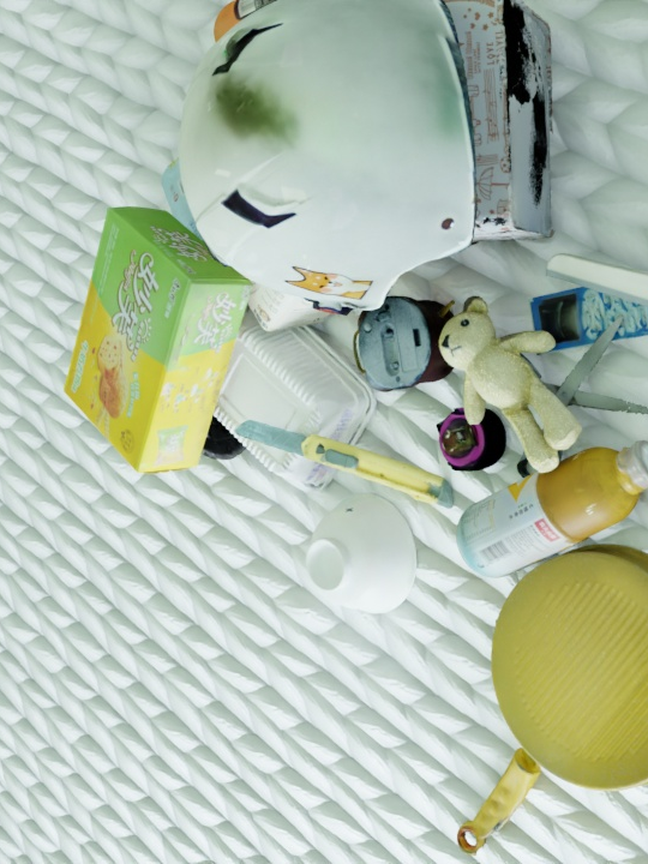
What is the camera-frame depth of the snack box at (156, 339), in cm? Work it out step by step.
Edges: (185, 228), (126, 460)
True size across the line of sight: about 23.0 cm
Apparent size = sqrt((185 - 126)^2 + (460 - 228)^2) = 239 px
Focal length: about 1100 px
Depth = focal length * true size / apparent size = 1100 * 23.0 / 239 = 105.9 cm
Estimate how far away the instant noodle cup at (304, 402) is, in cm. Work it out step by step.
Edges: (233, 353), (359, 439)
True size across the line of sight: about 14.8 cm
Apparent size = sqrt((359 - 233)^2 + (439 - 353)^2) = 153 px
Depth = focal length * true size / apparent size = 1100 * 14.8 / 153 = 106.4 cm
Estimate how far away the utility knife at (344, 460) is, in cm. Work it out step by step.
Edges: (243, 423), (454, 497)
True size across the line of sight: about 20.6 cm
Apparent size = sqrt((454 - 243)^2 + (497 - 423)^2) = 224 px
Depth = focal length * true size / apparent size = 1100 * 20.6 / 224 = 101.2 cm
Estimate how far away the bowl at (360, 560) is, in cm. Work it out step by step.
Edges: (364, 493), (364, 613)
True size across the line of sight: about 11.3 cm
Apparent size = 613 - 493 = 120 px
Depth = focal length * true size / apparent size = 1100 * 11.3 / 120 = 103.6 cm
